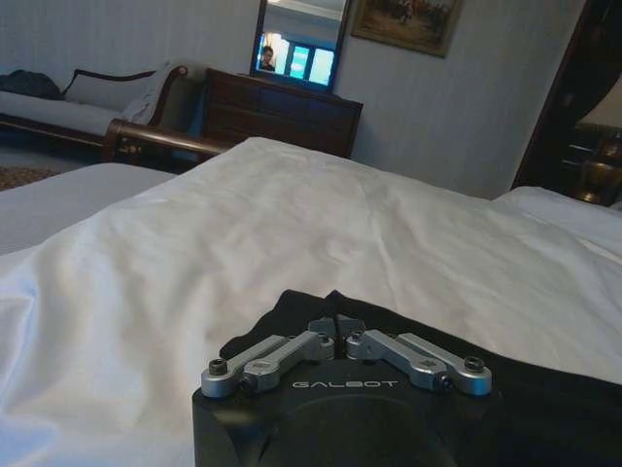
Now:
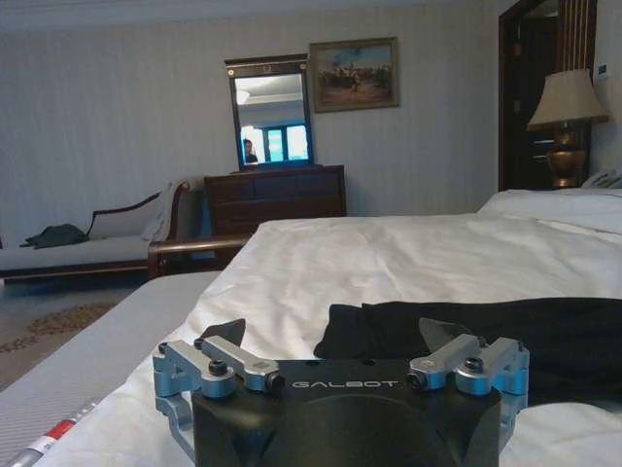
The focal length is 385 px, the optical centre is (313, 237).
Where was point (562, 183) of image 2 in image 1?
[587, 198]
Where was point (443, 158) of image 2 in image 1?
[469, 131]
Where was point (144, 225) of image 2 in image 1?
[128, 102]
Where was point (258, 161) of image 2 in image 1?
[274, 71]
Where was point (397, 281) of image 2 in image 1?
[392, 266]
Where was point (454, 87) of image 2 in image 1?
[510, 56]
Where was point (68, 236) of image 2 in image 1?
[39, 88]
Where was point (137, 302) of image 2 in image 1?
[69, 183]
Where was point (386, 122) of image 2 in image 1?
[424, 71]
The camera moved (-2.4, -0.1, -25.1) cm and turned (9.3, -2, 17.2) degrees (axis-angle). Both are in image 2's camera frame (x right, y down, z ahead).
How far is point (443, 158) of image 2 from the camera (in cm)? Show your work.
In image 1: (469, 131)
Lens distortion: small
Corrected for the turn = (469, 131) rotated by (-9.3, 2, -17.2) degrees = (450, 152)
Parallax in x = 450 - 443 = 7 px, too small to triangulate
Depth by eye ≈ 370.5 cm
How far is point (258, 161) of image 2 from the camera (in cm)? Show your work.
In image 1: (274, 71)
Lens distortion: small
Corrected for the turn = (274, 71) rotated by (-9.3, 2, -17.2) degrees = (253, 156)
Parallax in x = 253 - 258 = -5 px, too small to triangulate
Depth by eye ≈ 360.2 cm
